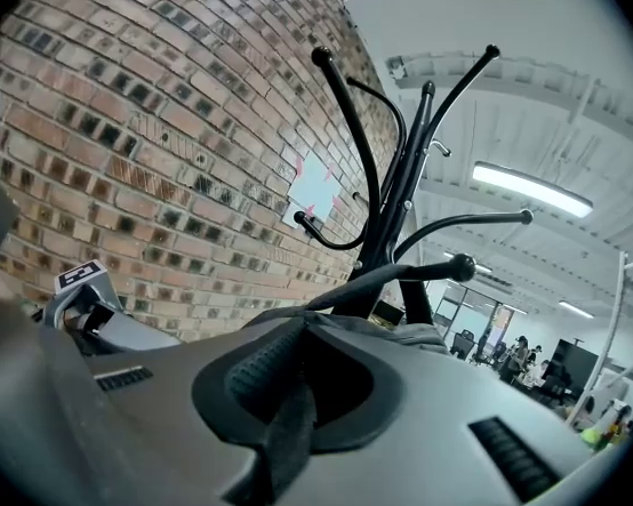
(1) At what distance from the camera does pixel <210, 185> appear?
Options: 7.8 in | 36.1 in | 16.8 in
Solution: 16.8 in
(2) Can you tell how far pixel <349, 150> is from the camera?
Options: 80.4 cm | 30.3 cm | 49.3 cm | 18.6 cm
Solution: 80.4 cm
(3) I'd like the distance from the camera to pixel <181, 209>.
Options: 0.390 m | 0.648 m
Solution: 0.390 m
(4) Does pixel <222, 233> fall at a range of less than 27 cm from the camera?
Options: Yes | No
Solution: No
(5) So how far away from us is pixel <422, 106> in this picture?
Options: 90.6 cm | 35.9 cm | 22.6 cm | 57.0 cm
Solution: 22.6 cm
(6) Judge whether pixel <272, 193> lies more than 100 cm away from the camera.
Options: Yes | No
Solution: No
